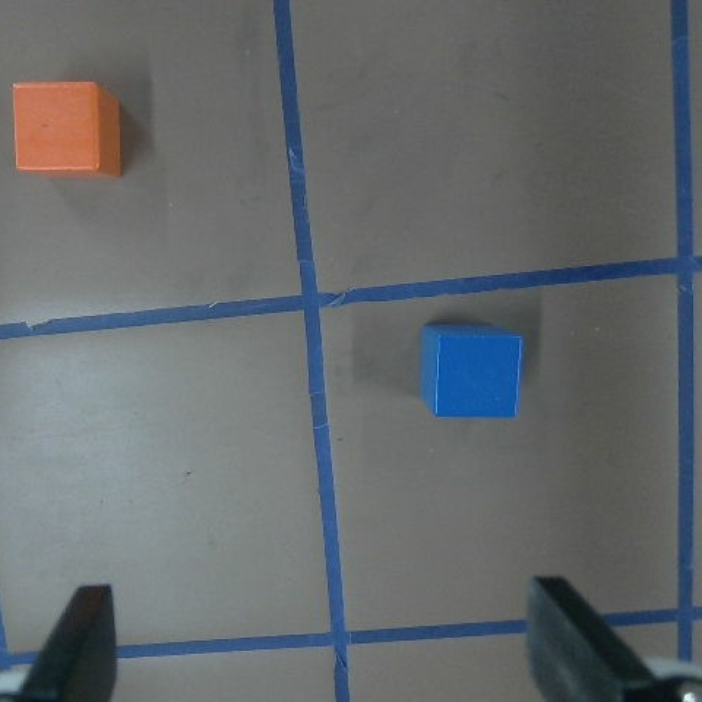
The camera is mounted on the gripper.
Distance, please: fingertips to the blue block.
10.3 inches
